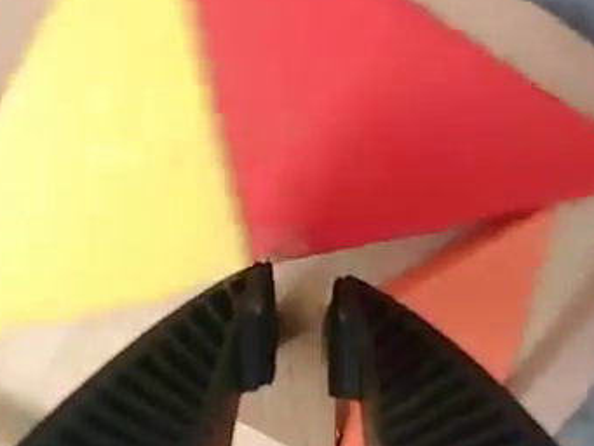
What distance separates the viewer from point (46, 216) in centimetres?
13.9

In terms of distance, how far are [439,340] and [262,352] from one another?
0.083 ft

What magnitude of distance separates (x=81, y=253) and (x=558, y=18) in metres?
0.09

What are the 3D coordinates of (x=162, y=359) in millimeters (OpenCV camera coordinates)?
(-17, 18, 106)

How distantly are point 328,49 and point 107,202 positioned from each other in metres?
0.05

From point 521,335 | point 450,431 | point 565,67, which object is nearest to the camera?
point 450,431

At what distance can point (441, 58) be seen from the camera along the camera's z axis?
0.414ft

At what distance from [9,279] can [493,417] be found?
9.0 cm

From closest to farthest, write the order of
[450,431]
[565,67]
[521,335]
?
[450,431], [565,67], [521,335]

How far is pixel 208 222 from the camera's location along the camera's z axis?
0.14 m

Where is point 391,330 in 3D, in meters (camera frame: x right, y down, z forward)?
(0.013, 0.015, 0.114)

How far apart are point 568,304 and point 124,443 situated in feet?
0.29

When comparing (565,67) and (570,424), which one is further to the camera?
(570,424)

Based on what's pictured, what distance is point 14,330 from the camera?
0.15 meters

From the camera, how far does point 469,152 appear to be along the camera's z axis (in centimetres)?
13.2

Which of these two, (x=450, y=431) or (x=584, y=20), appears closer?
(x=450, y=431)

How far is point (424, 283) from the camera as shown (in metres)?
0.14

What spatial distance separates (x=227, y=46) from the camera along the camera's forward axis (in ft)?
0.42

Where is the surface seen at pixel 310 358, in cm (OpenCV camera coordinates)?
(0.3, 2.5, 14.7)

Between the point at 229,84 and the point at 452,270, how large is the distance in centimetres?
5.1

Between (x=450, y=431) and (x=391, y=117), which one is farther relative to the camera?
(x=391, y=117)

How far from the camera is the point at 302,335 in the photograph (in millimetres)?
145

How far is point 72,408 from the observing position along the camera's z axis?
0.316 ft
